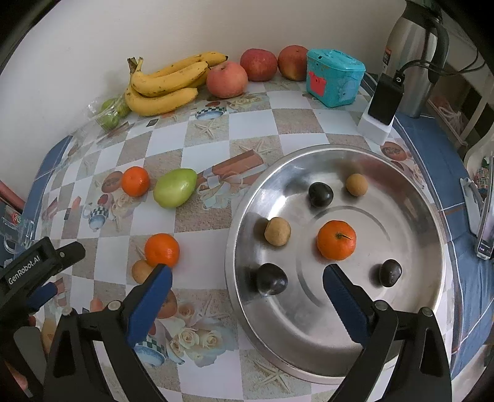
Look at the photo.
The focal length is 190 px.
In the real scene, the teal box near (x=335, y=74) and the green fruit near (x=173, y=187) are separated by 27.0 centimeters, point to point.
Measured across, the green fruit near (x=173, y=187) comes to 5.3 centimeters.
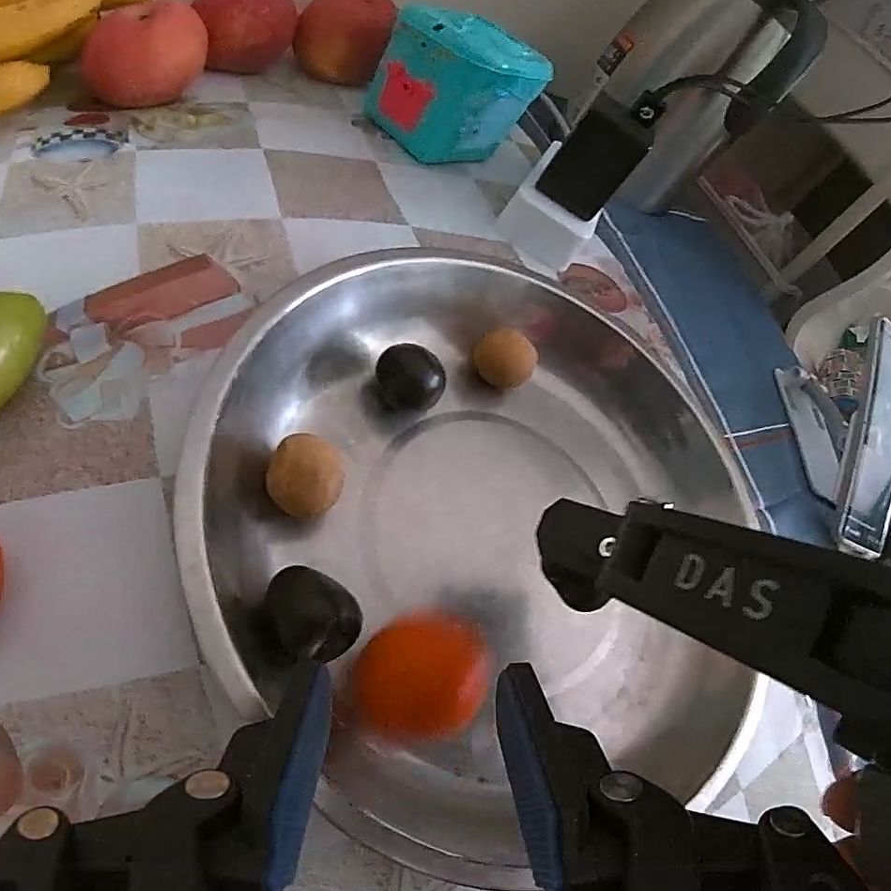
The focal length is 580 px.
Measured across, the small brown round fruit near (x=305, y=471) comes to 2.4 centimeters.
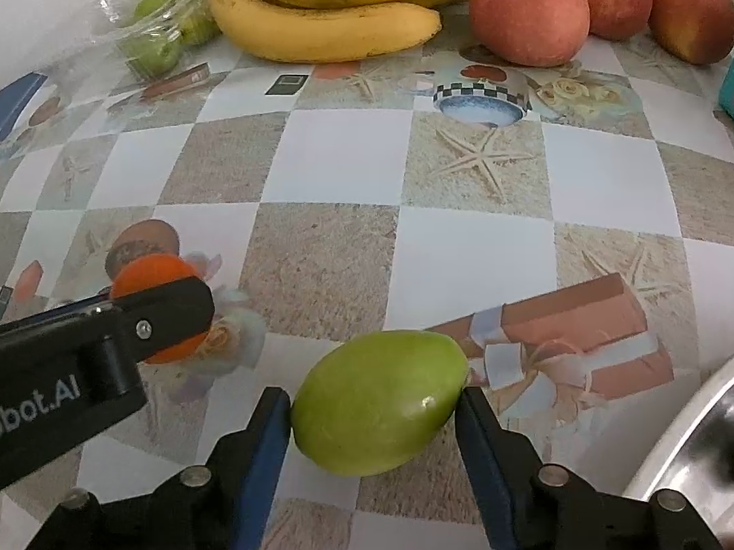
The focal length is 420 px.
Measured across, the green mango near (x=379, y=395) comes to 4.8 centimeters.
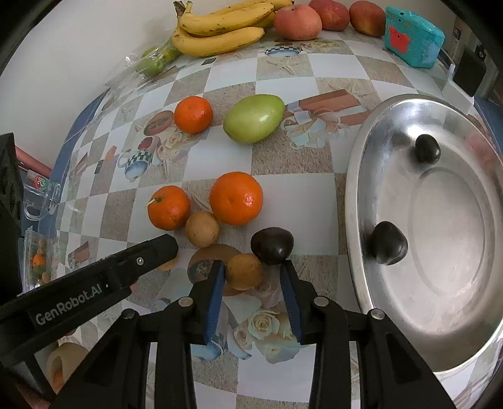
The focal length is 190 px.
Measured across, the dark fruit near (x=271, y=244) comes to 2.7 centimeters.
